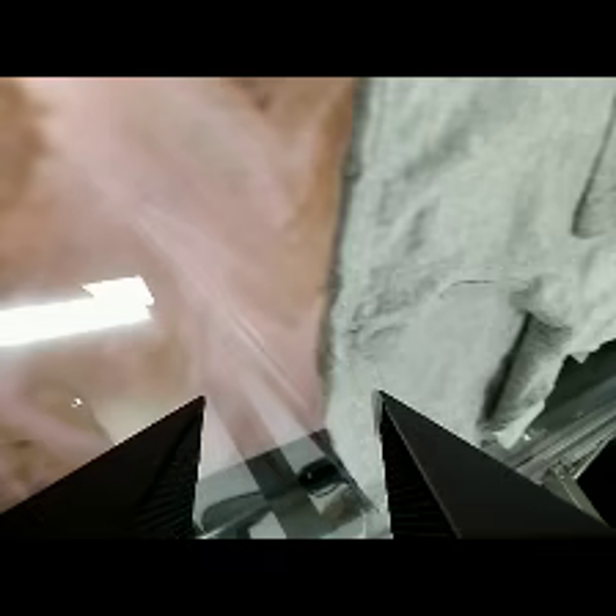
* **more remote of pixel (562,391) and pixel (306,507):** pixel (562,391)
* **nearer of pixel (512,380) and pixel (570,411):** pixel (512,380)
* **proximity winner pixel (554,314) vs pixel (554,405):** pixel (554,314)
